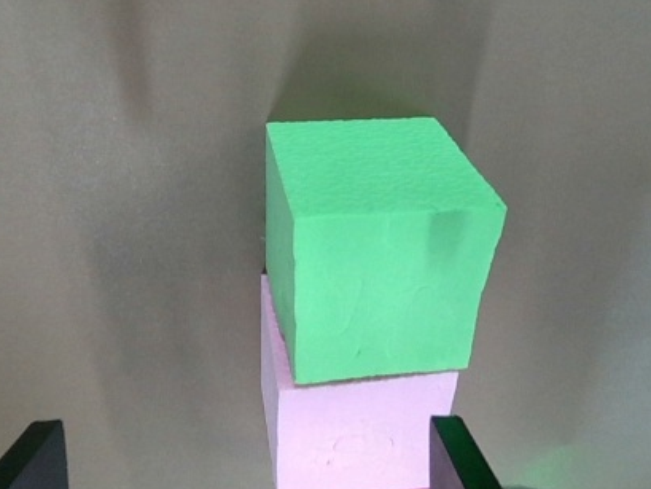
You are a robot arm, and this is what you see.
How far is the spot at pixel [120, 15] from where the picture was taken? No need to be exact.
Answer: 17 cm
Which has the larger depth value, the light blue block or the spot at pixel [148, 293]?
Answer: not in the image
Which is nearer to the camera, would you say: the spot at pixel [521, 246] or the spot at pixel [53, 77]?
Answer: the spot at pixel [53, 77]
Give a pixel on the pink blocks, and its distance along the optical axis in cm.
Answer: [358, 430], 20 cm
